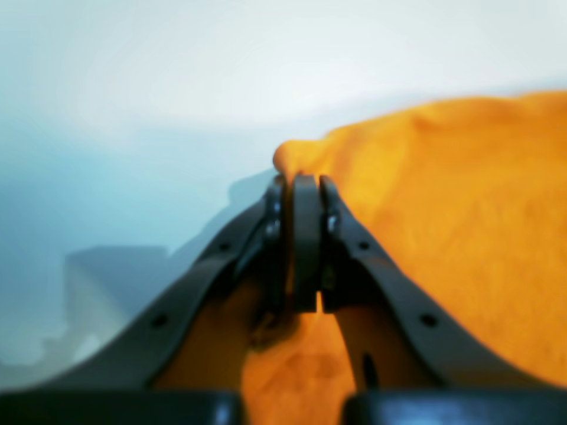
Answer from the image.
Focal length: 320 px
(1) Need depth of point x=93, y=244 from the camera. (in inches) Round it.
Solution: around 7 inches
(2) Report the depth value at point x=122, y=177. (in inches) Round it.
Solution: around 6 inches
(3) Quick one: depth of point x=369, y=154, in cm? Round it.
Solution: around 15 centimeters
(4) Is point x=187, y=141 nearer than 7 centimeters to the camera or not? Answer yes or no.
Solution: no
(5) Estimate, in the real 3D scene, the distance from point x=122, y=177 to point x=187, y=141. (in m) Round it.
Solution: around 0.04 meters
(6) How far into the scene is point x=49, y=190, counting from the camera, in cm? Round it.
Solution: around 16 centimeters
